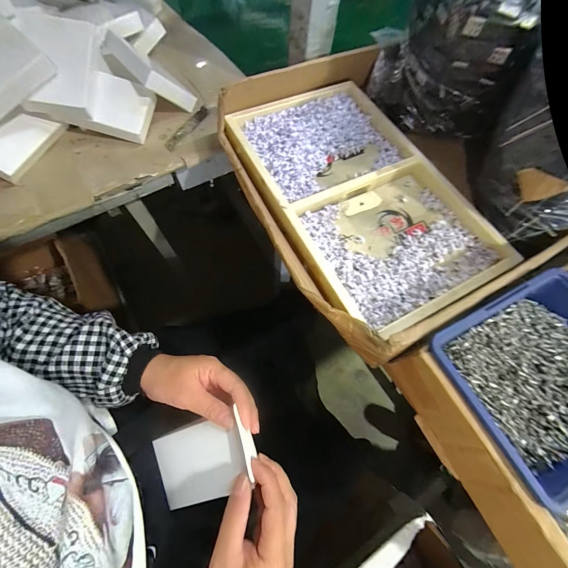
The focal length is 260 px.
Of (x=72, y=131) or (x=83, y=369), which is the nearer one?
(x=83, y=369)

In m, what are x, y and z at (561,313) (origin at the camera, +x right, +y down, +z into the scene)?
(0.236, 0.025, 0.224)

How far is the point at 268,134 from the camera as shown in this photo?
33.2 cm

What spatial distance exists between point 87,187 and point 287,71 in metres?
0.284

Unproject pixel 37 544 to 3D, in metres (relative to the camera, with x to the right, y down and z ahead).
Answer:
(-0.125, 0.132, 0.134)

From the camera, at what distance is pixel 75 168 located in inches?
13.39

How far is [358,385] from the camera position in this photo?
37.22 inches

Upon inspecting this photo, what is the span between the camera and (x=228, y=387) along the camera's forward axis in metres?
0.273

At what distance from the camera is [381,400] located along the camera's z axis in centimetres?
92.2

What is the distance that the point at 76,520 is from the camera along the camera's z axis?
168mm

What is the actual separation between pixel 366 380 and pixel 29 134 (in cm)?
102.1

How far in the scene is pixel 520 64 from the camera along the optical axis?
0.265 m

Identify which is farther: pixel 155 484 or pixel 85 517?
pixel 155 484

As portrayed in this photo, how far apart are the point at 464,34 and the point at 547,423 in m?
0.350

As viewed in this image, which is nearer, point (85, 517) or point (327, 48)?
point (85, 517)

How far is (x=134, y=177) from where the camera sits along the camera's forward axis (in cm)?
32.8

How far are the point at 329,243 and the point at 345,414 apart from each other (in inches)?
32.66

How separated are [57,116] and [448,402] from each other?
51.0 centimetres

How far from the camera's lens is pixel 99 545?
171mm

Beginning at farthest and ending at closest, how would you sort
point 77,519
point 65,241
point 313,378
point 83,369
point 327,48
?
point 65,241
point 313,378
point 327,48
point 83,369
point 77,519

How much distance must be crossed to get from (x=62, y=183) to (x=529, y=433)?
1.718 ft

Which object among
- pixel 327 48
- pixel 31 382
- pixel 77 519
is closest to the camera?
pixel 77 519

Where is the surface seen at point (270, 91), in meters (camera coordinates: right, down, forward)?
(-0.018, -0.246, 0.337)
